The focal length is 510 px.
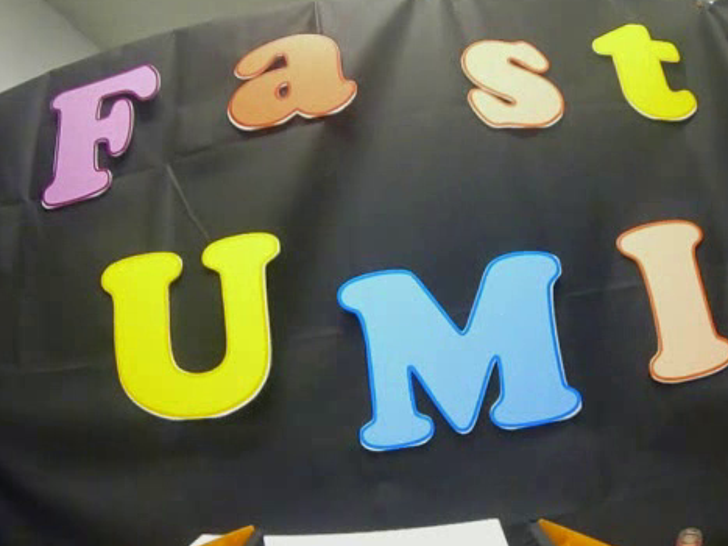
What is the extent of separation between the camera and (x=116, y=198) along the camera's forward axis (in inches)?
30.75

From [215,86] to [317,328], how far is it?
528mm

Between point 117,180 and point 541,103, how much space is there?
2.486 feet

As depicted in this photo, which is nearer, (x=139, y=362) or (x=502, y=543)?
(x=502, y=543)

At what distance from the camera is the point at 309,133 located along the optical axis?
2.562 ft

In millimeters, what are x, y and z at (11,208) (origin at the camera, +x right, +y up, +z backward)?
(-685, 163, -789)

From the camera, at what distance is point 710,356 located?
26.28 inches

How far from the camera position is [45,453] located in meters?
0.689

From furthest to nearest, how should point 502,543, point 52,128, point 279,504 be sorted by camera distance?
point 52,128, point 279,504, point 502,543

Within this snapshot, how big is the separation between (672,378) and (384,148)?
0.632 metres

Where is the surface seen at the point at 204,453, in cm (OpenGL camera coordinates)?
(-24.6, -30.3, -68.4)

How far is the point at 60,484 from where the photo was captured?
26.53 inches

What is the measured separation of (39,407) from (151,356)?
0.877 ft

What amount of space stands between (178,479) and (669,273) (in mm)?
876

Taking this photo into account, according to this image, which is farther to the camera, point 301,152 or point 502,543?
point 301,152

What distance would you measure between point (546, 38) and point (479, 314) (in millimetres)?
642

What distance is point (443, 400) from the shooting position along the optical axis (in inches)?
27.89

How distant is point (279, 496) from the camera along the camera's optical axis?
67.8cm

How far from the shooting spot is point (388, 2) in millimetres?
854

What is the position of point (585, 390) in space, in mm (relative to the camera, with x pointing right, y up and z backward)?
(342, -201, -695)

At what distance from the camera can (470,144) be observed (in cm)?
79.7

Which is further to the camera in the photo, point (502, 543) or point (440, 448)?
point (440, 448)

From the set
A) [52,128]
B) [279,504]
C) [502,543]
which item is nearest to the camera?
[502,543]
